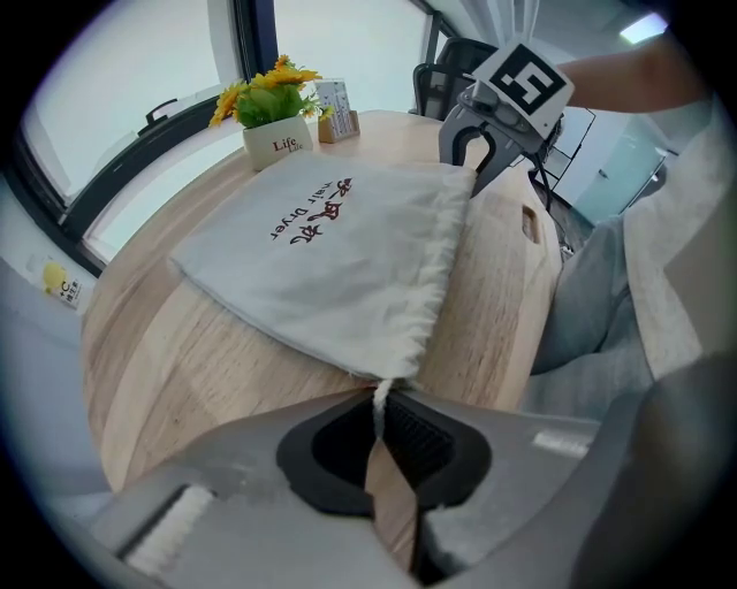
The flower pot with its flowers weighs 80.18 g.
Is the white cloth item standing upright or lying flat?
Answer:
Lying flat
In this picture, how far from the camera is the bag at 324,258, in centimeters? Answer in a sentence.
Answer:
I'd estimate 13.6 cm.
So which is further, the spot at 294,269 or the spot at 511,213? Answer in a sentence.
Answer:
The more distant is the spot at 511,213.
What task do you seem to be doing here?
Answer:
Pulling the bag's drawstring
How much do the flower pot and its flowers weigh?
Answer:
The flower pot and its flowers weigh 80.18 g.
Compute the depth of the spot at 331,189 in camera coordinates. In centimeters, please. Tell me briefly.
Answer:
Around 17.7 cm.
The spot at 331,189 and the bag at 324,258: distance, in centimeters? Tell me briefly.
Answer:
Roughly 10.2 cm in a straight line.
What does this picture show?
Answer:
A white cloth hair dryer bag lies on a wooden table between two grippers, with a pot of yellow flowers behind it.
